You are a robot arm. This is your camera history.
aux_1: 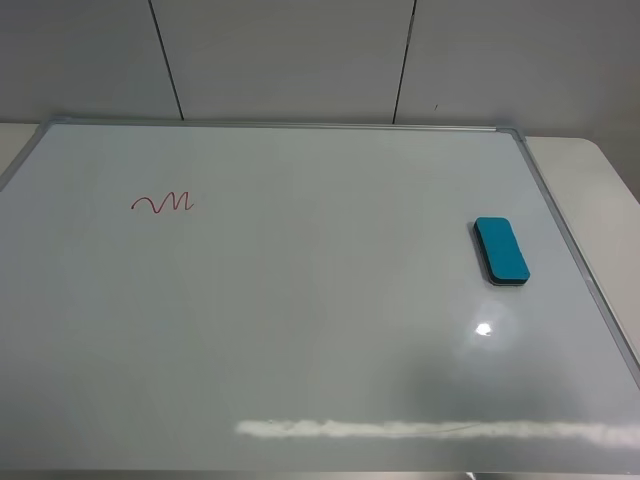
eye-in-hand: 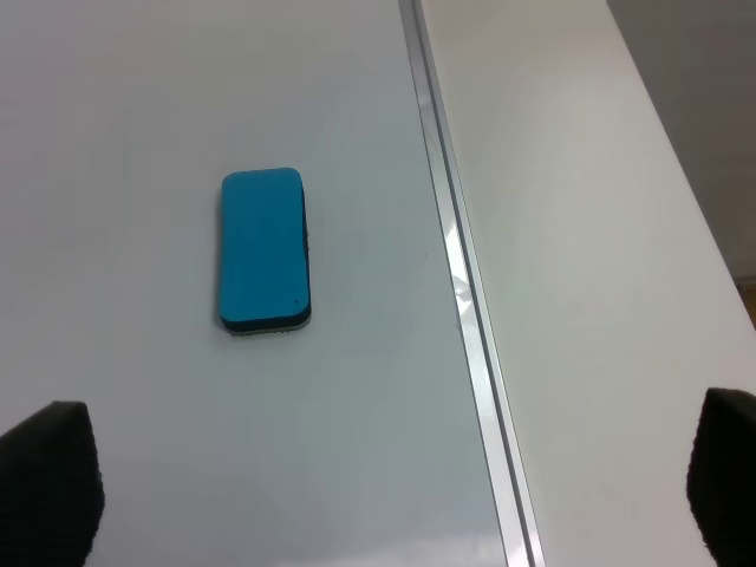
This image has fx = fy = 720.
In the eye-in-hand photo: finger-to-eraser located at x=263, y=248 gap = 0.32 metres
